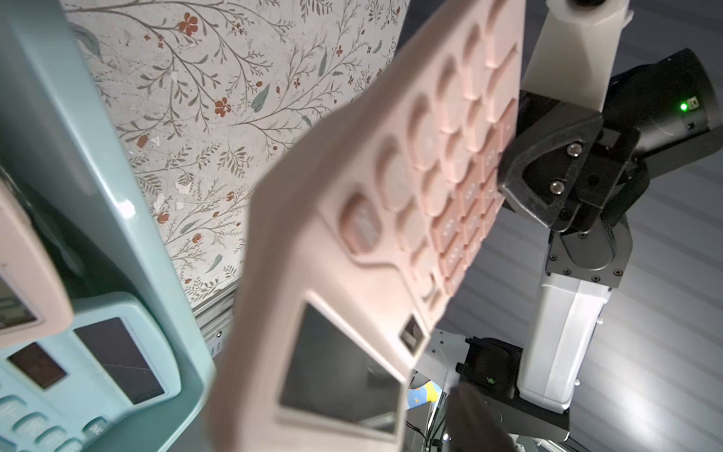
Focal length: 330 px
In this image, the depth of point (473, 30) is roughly 0.09m.
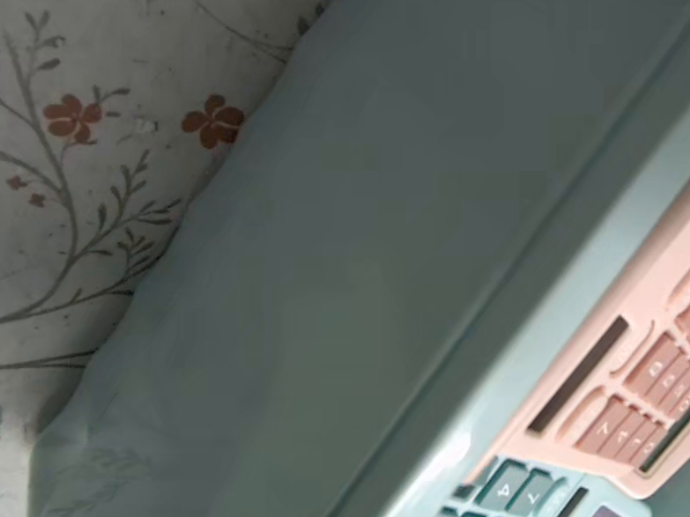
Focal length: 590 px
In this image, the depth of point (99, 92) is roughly 0.19m.
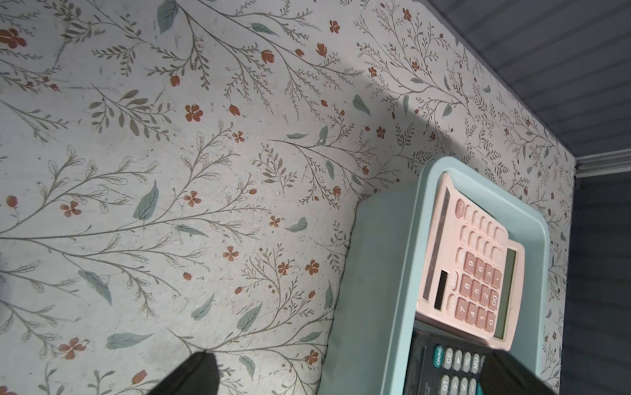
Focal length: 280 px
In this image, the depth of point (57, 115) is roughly 0.25m.
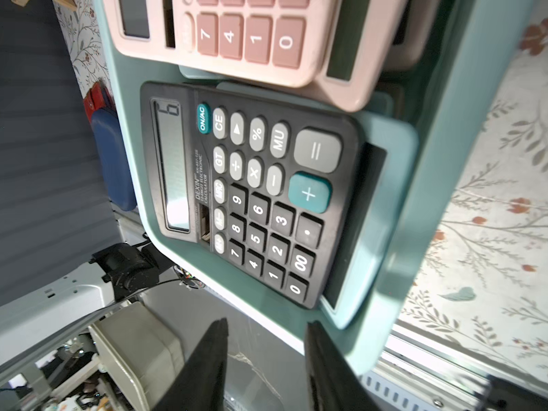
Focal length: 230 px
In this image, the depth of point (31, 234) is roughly 0.52m.
